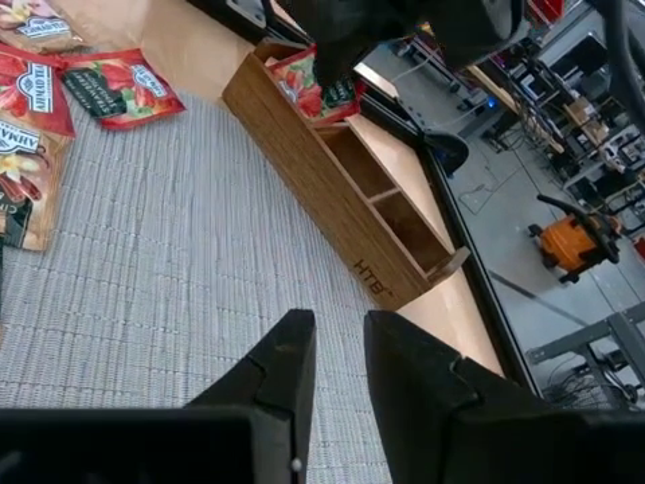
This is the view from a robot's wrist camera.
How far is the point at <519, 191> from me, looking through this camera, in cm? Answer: 437.9
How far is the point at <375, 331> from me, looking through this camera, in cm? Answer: 9.3
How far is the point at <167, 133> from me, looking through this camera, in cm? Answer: 30.7
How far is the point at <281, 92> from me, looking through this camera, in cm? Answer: 34.7
